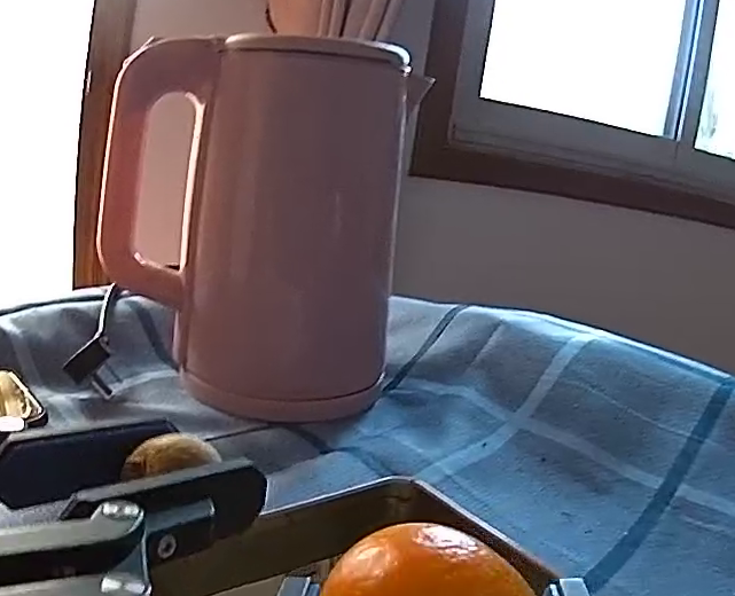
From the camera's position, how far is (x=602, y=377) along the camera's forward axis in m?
0.424

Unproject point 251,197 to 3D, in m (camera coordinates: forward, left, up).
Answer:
(0.403, 0.067, 0.059)

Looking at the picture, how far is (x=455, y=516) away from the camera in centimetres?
25.7

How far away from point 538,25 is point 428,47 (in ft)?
0.920

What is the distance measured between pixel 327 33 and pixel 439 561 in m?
0.996

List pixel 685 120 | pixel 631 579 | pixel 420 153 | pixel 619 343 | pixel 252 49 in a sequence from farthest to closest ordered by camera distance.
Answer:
pixel 685 120
pixel 420 153
pixel 619 343
pixel 252 49
pixel 631 579

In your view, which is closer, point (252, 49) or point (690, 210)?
point (252, 49)

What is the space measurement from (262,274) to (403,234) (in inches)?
32.29

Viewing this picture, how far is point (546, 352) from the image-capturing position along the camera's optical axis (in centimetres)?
45.3

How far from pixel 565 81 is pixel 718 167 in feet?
1.401

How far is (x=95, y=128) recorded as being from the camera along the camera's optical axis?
3.392 feet

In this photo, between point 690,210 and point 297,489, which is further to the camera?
point 690,210

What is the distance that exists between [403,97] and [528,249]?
35.92 inches

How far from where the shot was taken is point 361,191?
41.5cm

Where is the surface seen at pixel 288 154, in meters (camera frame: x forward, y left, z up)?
(0.396, 0.045, 0.083)

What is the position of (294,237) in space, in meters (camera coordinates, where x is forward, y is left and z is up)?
(0.408, 0.043, 0.035)

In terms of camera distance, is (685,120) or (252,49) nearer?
(252,49)

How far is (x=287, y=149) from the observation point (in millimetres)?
395

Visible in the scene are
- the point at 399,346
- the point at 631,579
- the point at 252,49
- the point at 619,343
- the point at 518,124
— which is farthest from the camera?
the point at 518,124

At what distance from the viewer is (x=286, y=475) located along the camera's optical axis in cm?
35.1

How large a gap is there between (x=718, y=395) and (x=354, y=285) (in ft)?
0.769

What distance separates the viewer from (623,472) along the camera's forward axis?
1.190ft

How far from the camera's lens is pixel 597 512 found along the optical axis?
33.8 centimetres
